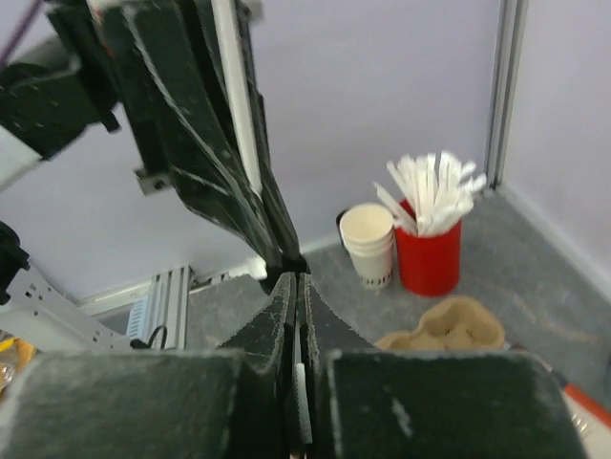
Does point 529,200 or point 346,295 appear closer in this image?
point 346,295

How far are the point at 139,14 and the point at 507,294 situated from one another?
0.66m

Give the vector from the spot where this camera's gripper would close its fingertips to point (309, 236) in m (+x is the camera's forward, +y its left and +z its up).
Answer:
(0.726, -0.016, 0.006)

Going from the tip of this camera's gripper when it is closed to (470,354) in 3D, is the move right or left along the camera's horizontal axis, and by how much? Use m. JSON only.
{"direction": "right", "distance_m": 0.017}

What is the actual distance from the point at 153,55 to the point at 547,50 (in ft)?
2.17

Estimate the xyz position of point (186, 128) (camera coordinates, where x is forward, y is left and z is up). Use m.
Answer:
(0.168, 0.053, 0.046)

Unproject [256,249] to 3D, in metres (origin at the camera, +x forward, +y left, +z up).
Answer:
(0.180, 0.023, -0.009)

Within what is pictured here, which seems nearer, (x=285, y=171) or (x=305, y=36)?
(x=305, y=36)

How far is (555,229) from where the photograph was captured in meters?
0.69

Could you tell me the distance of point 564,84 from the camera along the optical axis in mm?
578

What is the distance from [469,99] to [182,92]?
700 millimetres

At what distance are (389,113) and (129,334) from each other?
2.233 ft

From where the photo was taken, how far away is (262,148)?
174mm

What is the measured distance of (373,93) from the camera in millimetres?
680

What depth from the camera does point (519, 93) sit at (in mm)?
685

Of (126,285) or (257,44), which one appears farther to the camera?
(126,285)

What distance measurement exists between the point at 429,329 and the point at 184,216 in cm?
51.9

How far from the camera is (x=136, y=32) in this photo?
154 mm

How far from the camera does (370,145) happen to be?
0.75 metres

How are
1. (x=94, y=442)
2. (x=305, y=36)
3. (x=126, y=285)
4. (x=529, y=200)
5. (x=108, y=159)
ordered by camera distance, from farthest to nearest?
(x=126, y=285)
(x=529, y=200)
(x=108, y=159)
(x=305, y=36)
(x=94, y=442)

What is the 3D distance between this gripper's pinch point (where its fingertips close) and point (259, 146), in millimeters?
66

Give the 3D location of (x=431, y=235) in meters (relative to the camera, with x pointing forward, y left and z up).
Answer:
(0.559, -0.190, -0.008)

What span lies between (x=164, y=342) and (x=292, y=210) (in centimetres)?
37.1

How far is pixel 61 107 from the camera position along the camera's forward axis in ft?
0.80

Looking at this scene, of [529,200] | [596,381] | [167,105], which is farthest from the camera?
[529,200]

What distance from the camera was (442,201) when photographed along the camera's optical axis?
563 mm

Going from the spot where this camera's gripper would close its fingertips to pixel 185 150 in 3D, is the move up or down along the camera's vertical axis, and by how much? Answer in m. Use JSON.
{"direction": "up", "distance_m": 0.062}
